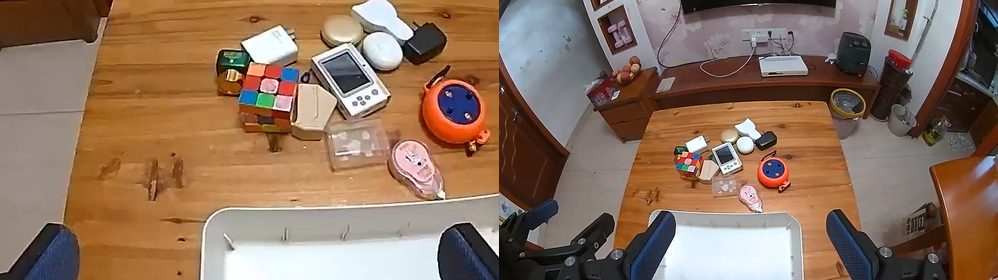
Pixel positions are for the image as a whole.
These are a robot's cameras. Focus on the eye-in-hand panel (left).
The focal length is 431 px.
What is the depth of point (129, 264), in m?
0.407
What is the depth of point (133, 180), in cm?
45.5
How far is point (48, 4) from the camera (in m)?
1.271
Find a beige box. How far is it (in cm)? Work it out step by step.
Pixel: (313, 112)
Opposite edges: (309, 140), (318, 84)
Size in the image = sqrt((318 - 309)^2 + (140 - 84)^2) = 57 px
Physical size ≈ 6.5 cm
Distance from the camera = focal length * physical size / size in the image = 431 * 6.5 / 57 = 49.1 cm
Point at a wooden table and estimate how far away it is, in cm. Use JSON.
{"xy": [141, 70], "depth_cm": 53.3}
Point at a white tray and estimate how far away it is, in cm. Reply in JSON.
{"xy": [364, 225], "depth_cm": 38.9}
